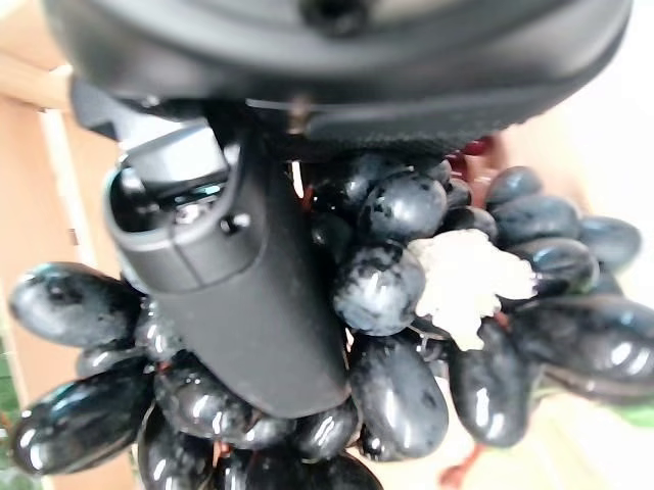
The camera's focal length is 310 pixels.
what's the real distance pixel (100,434) to pixel (468,192)
a. 115.1 cm
b. 12.1 cm
c. 25.7 cm
d. 54.4 cm
b
nearer the camera? pixel (414,189) or pixel (57,38)
a. pixel (57,38)
b. pixel (414,189)
a
Which of pixel (228,355) or pixel (468,192) is the shorter distance from the camera?
a. pixel (468,192)
b. pixel (228,355)
b
